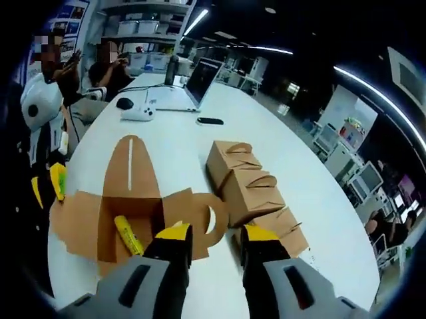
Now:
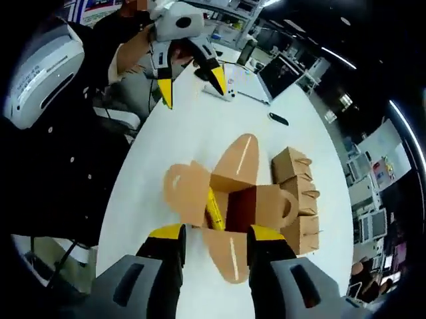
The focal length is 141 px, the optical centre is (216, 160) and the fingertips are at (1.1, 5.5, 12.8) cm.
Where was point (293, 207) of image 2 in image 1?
[218, 212]
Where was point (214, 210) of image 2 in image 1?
[129, 242]
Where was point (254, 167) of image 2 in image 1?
[149, 175]
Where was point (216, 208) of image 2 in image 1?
[131, 239]
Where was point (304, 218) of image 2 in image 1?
[264, 219]
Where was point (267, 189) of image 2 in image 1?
[175, 198]
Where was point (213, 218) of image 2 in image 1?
[132, 251]
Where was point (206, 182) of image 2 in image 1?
[95, 208]
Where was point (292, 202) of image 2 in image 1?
[216, 204]
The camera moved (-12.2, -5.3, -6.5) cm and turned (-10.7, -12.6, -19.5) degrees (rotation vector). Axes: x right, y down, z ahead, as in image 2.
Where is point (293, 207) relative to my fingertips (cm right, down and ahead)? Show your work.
Same point in image 1: (218, 212)
Lens distortion: too large to triangulate
Depth ≈ 21.7 cm
Right of the camera ≈ 14.0 cm
Down from the camera ≈ 8.5 cm
From the fingertips = (right, down, depth) - fingertips = (14.0, 8.5, 21.7) - (1.1, 5.5, 12.8) = (12.9, 3.0, 8.9) cm
If I closed now, would that point be between the fingertips? no
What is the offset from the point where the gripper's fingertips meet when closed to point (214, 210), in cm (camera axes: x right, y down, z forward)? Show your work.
Same point in image 1: (129, 242)
Lens distortion: too large to triangulate
Depth ≈ 27.1 cm
Right of the camera ≈ -0.5 cm
Down from the camera ≈ 10.2 cm
From the fingertips = (right, down, depth) - fingertips = (-0.5, 10.2, 27.1) - (1.1, 5.5, 12.8) = (-1.6, 4.7, 14.3) cm
If I closed now, would that point be between the fingertips? no
